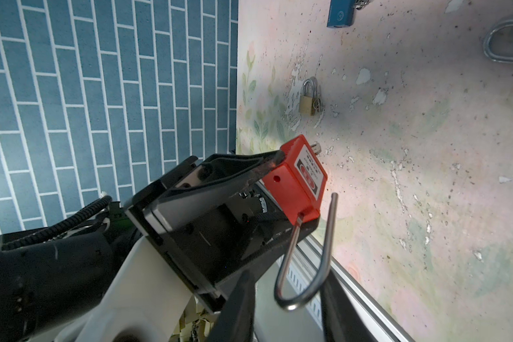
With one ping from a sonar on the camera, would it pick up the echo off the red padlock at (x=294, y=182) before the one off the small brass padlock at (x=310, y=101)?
yes

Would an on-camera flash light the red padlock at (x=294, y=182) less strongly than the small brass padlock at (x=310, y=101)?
no

